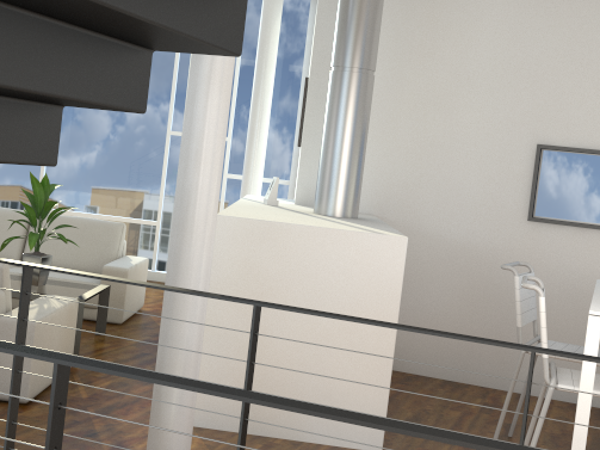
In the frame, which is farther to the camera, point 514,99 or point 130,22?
point 514,99

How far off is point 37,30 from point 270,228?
2065 mm

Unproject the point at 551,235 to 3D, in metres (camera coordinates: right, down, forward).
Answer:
(1.31, 0.05, 5.73)

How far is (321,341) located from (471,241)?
6.28 feet

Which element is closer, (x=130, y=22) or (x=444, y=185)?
(x=130, y=22)

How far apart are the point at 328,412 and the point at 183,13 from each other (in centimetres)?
103

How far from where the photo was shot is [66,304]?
461 centimetres

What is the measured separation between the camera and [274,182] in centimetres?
561

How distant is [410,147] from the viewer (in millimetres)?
5923

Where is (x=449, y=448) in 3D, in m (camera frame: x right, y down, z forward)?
(0.60, 0.90, 4.41)

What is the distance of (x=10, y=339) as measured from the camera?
4.10 metres

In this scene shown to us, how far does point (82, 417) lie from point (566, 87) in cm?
312

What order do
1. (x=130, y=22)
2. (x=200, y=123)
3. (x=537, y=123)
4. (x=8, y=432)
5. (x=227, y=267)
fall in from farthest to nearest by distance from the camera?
(x=537, y=123), (x=227, y=267), (x=200, y=123), (x=8, y=432), (x=130, y=22)

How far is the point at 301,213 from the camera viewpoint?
5.12 m

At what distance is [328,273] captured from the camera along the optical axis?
415 cm

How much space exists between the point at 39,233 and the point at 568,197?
2.81 meters

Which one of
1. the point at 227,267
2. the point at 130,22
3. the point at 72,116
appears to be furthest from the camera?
the point at 72,116

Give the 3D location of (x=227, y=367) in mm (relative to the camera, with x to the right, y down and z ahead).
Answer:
(-287, 558, 4168)

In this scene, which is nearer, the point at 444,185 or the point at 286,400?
the point at 286,400

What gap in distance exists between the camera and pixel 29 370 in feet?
13.5

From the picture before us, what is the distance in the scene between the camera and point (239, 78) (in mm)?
8529

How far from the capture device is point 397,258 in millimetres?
4145

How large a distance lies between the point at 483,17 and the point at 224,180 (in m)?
3.26
